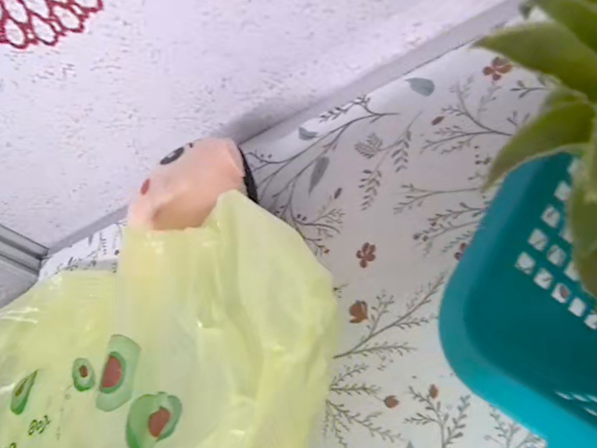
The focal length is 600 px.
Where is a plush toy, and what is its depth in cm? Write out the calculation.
Location: (206, 170)
Edge pixels: (128, 213), (244, 162)
Apparent span = sqrt((244 - 128)**2 + (213 - 162)**2) = 127 px
Physical span ~ 10.1 cm
Depth = focal length * physical span / apparent span = 600 * 10.1 / 127 = 47.7 cm
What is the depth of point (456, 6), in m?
0.46
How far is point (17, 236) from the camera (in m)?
0.83
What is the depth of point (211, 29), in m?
0.51
